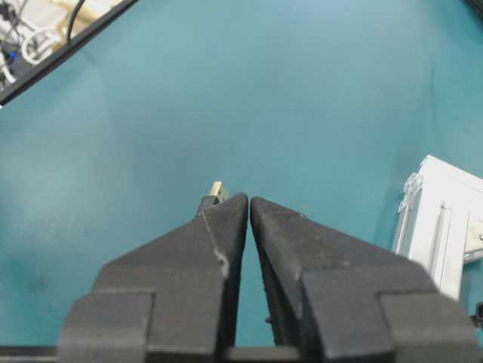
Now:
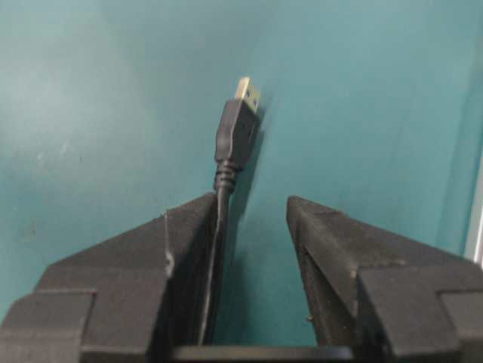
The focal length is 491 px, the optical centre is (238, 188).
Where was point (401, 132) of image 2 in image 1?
hidden
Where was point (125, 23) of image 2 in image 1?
[127, 129]
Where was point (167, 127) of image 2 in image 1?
[155, 212]
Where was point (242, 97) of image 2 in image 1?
[215, 194]
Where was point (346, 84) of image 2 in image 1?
[294, 193]
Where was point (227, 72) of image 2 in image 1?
[204, 175]
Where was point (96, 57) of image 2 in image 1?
[102, 153]
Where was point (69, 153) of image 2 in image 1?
[76, 224]
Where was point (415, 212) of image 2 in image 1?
hidden
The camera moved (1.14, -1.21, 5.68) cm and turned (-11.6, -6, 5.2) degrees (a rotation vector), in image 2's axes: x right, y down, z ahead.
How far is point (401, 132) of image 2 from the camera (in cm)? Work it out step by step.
Match in image 1: hidden, so can't triangulate
Depth by eye ~ 21.5 cm
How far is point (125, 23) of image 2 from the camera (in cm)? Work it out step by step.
Match in image 1: (127, 129)
Lens distortion: small
With the camera's turn undone = (127, 129) rotated by (11.6, 6, -5.2) degrees = (167, 35)
Disparity in x = 167 - 125 = 42 px
Pixels from centre = 167 - 238 = -71 px
Depth = (focal length * move right - pixels from centre * move ahead) / disparity = (491 * 1.14 - (-71) * 5.68) / 42 = (559.74 - (-403.28)) / 42 = 963.02 / 42 = 22.9 cm
